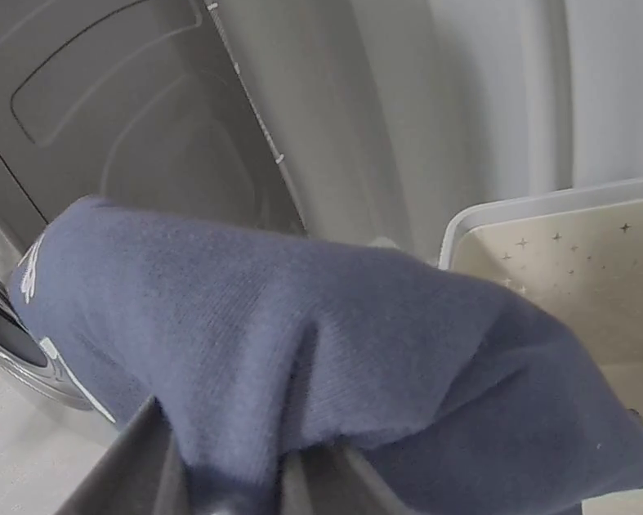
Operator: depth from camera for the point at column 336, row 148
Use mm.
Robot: approximately 813 millimetres
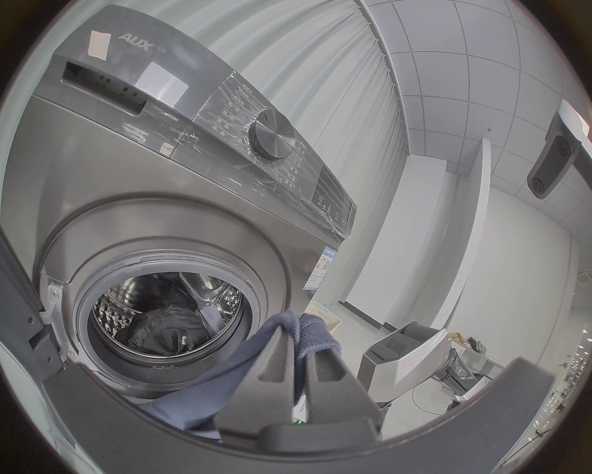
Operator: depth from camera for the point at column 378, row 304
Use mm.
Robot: approximately 2161 millimetres
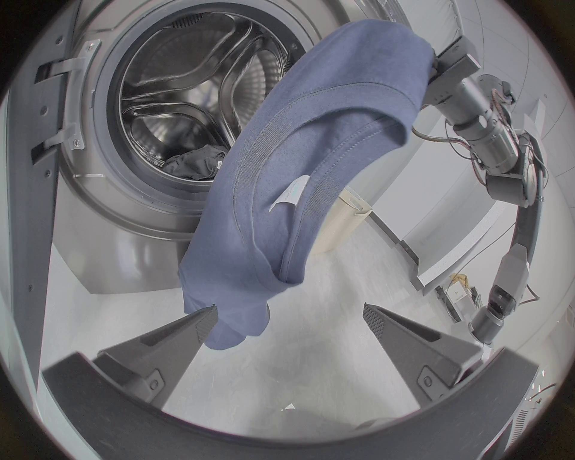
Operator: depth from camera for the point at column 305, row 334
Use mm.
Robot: approximately 487 millimetres
